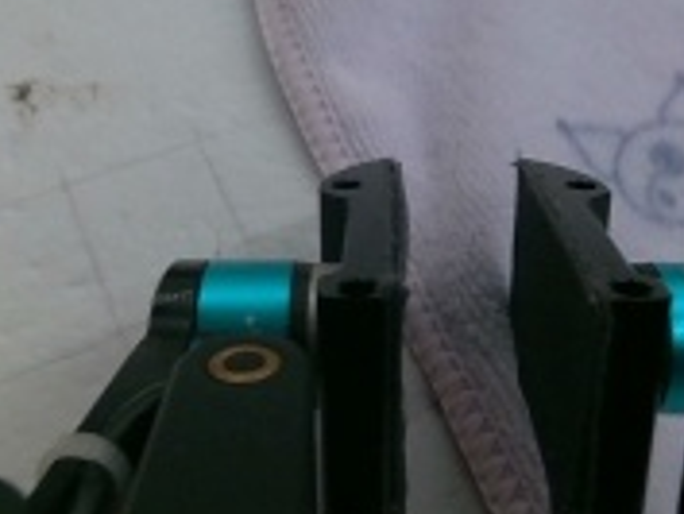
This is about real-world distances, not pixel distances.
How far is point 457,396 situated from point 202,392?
3.5 cm

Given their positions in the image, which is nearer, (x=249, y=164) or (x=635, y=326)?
(x=635, y=326)

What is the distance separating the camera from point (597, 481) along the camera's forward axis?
2.95 inches

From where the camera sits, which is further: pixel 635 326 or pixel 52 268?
pixel 52 268

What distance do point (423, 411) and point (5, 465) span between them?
4.9cm

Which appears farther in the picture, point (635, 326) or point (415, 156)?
point (415, 156)

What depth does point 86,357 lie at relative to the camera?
0.107m

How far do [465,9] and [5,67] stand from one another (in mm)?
71

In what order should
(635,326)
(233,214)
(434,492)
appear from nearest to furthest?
(635,326)
(434,492)
(233,214)

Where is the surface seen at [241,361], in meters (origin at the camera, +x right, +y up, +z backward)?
(-0.008, -0.009, -0.072)

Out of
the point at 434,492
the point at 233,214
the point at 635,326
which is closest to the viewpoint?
the point at 635,326

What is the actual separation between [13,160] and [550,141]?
0.248 ft

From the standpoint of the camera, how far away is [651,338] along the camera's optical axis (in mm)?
71

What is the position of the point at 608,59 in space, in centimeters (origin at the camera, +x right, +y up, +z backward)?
(4.3, 3.2, -13.1)

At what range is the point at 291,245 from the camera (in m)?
0.117

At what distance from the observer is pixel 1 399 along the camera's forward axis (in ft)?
0.340

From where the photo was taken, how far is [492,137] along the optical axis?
4.49 inches

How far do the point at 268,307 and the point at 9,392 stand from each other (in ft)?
0.139

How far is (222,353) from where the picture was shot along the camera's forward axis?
7.1cm

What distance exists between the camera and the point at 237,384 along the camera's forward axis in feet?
0.223

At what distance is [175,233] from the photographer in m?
0.116

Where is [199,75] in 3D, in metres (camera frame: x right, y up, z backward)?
(-0.022, 0.028, -0.129)

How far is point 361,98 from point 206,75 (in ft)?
0.093
